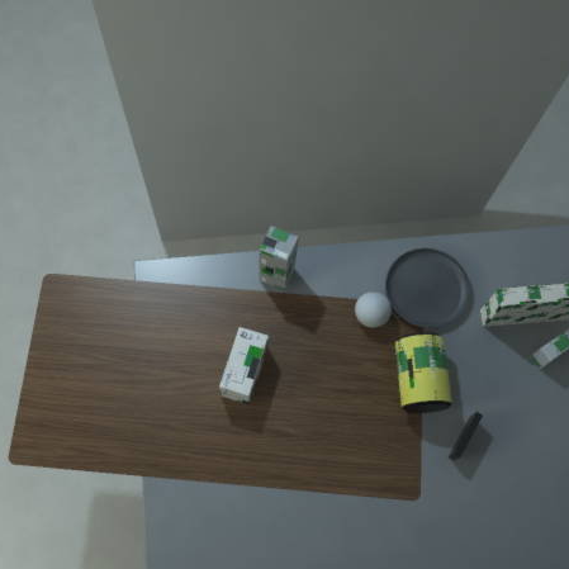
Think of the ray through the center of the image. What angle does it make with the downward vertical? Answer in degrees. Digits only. 21
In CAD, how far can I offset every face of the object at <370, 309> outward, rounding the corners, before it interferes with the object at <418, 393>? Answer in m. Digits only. 0.034
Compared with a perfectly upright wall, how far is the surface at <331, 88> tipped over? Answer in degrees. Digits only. 0
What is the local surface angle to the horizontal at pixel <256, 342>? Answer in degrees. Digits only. 1
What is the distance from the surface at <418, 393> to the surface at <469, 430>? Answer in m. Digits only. 0.097
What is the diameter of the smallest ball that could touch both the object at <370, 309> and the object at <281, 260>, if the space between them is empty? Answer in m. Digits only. 0.116
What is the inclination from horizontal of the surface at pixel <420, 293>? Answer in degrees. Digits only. 0
